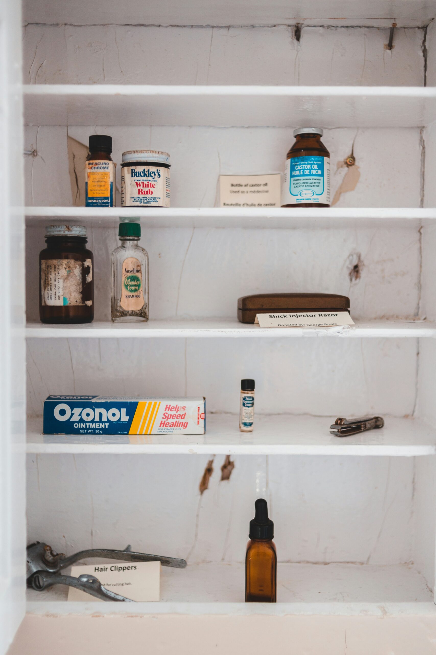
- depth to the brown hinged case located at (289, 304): 720 mm.
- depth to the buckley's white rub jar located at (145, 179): 692 mm.
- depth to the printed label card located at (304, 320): 706 mm.
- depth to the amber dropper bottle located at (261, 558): 713 mm.
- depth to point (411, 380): 792 mm.
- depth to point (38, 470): 790 mm.
